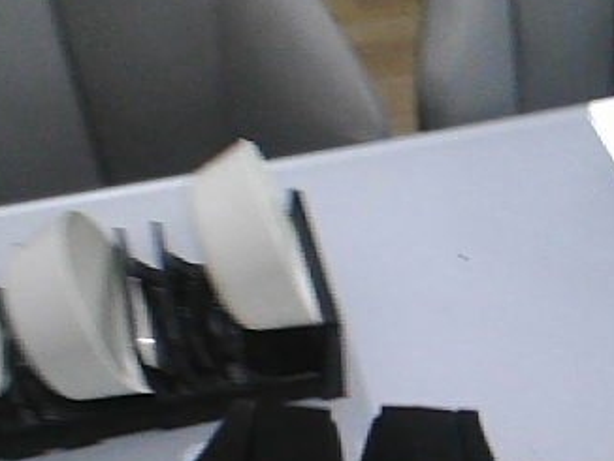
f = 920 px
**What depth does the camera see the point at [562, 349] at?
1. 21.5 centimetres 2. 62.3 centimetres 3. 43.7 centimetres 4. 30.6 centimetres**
2.

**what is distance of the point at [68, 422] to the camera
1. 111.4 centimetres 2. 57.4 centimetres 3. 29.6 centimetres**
2.

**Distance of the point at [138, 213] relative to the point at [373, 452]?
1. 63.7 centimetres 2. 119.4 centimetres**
1.

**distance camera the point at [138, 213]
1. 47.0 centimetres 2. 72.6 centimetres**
2.

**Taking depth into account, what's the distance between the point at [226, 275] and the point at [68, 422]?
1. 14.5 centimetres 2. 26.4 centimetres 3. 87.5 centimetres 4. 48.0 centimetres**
1.

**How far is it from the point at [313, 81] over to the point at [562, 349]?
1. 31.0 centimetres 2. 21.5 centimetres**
1.

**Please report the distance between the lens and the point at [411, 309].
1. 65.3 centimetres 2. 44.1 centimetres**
1.

